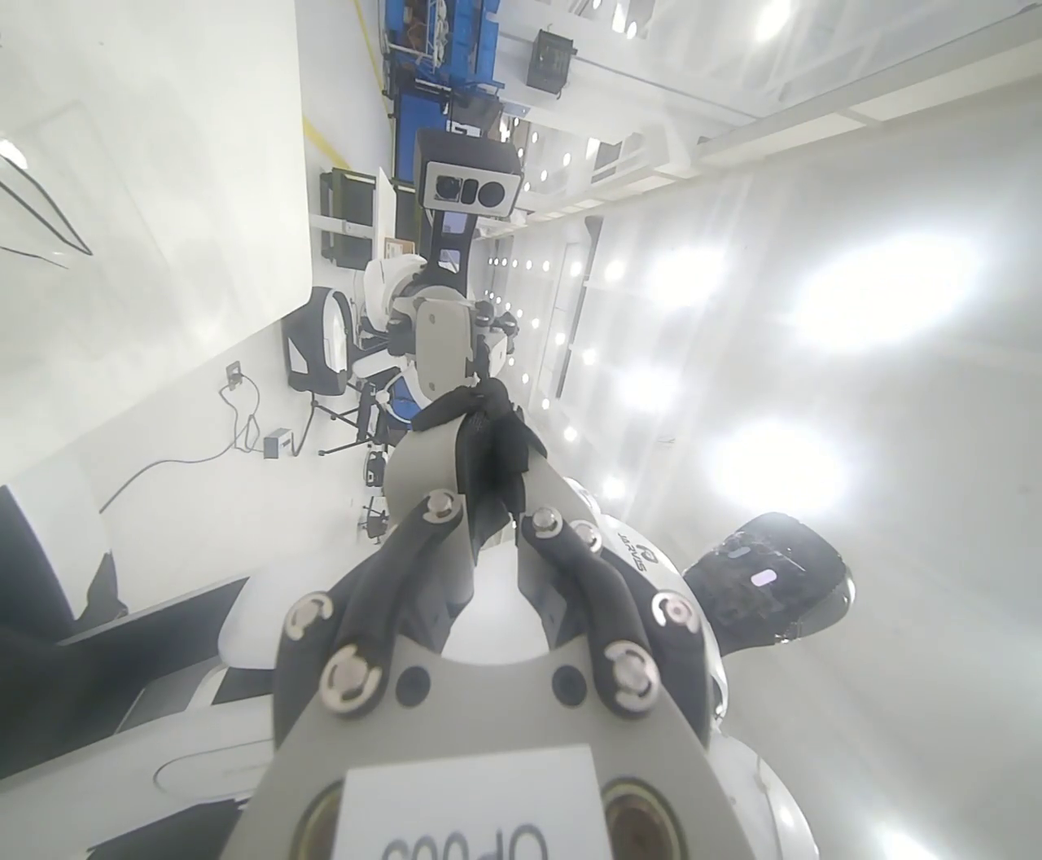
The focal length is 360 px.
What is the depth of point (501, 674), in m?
0.060
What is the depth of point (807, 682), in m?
3.354
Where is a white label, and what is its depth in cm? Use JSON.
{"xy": [533, 805], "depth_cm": 4.6}
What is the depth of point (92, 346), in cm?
24.4
